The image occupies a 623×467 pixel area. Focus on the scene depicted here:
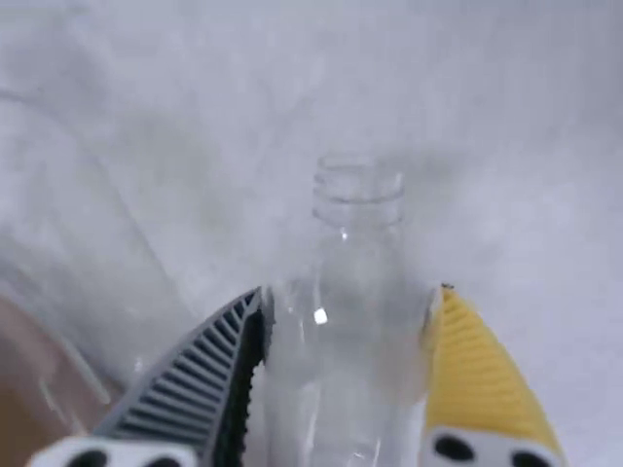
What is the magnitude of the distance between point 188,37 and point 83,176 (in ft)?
0.162

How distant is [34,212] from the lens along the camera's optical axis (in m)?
0.129

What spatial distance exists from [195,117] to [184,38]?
0.019 m

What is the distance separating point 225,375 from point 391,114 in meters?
0.074

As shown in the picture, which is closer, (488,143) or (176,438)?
(176,438)

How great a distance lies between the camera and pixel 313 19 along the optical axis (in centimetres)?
10.3

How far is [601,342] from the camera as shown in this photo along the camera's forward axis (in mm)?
137

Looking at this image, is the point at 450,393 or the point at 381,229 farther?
the point at 381,229

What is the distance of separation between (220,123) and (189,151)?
0.039ft

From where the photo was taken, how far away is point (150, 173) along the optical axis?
12.2 cm

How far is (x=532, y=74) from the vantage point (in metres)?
0.105

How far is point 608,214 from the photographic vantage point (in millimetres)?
119

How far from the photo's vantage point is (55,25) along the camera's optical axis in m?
0.107

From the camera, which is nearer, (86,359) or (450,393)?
(450,393)

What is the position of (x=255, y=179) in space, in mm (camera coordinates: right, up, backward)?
(-16, 15, -121)

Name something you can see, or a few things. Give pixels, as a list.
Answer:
- clear bottle (355, 322)

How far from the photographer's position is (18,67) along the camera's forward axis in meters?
0.112

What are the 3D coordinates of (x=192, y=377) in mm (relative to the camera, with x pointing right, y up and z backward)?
(-26, -30, -93)
